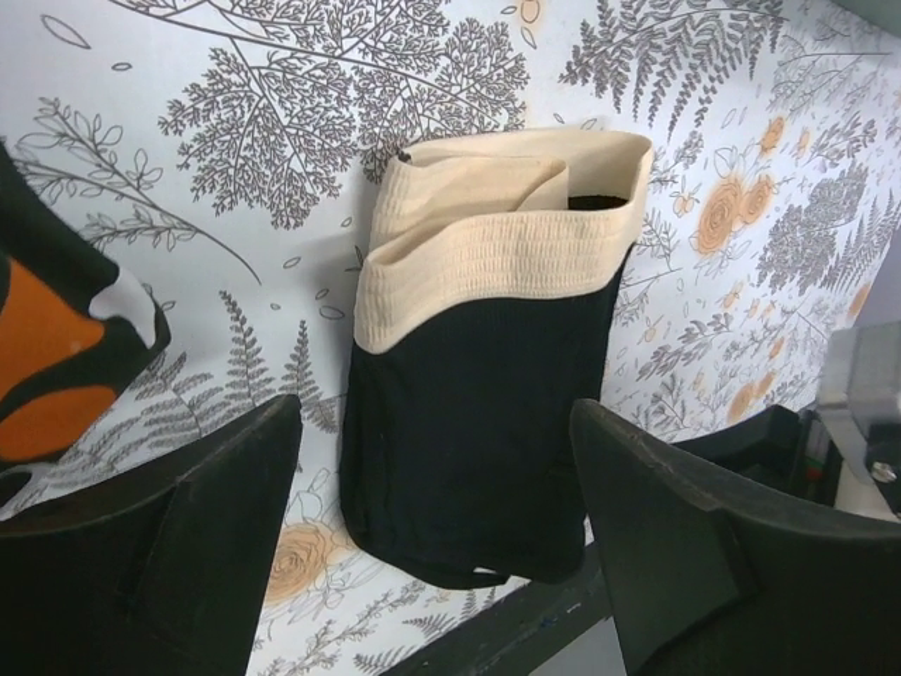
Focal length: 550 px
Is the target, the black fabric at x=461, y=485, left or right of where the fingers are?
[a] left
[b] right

b

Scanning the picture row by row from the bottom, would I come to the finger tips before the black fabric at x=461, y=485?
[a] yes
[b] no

b

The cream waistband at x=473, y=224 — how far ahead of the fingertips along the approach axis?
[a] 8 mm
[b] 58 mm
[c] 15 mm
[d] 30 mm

b

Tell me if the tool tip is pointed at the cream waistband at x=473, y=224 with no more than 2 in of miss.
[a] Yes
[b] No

a

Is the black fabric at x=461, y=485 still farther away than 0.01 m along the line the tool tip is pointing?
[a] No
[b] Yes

b

